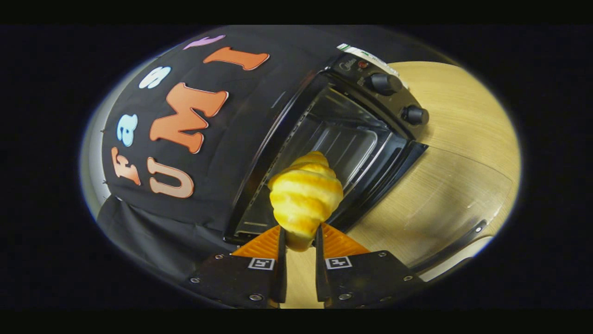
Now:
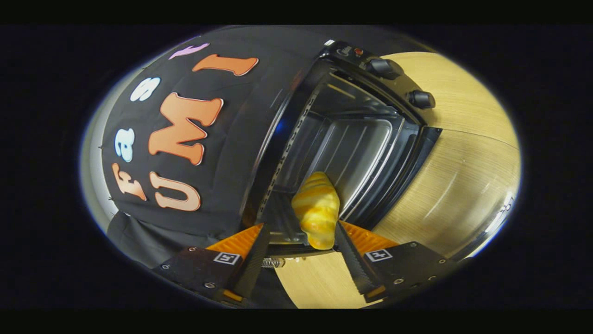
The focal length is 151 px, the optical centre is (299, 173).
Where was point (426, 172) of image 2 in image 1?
[409, 183]
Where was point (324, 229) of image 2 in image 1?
[306, 227]
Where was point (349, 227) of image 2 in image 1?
[327, 229]
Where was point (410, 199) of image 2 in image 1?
[389, 206]
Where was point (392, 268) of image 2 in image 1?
on the gripper
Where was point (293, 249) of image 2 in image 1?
hidden
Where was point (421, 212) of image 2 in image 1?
[398, 219]
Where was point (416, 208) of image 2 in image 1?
[394, 215]
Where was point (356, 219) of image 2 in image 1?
[338, 218]
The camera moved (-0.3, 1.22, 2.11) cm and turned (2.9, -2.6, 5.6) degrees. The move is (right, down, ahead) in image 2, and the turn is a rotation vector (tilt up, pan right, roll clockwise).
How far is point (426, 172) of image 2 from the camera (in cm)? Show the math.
Same point in image 1: (409, 183)
Lens distortion: too large to triangulate
Estimated depth ≈ 16.1 cm
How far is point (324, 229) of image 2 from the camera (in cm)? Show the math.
Same point in image 1: (306, 227)
Lens distortion: too large to triangulate
Estimated depth ≈ 19.4 cm
